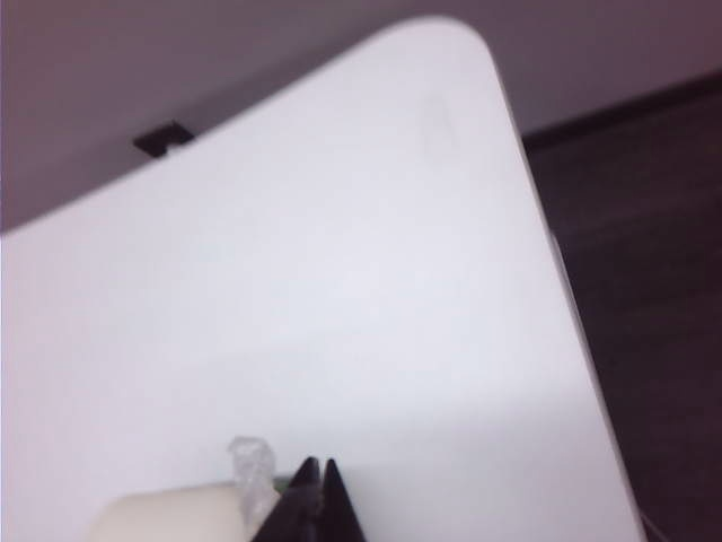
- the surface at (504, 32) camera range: 70.4 cm.
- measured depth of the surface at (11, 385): 35.0 cm.
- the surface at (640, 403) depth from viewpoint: 86.1 cm.
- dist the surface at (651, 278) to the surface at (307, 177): 81.6 cm.
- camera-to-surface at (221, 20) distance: 59.6 cm.
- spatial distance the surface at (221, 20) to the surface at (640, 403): 84.9 cm.
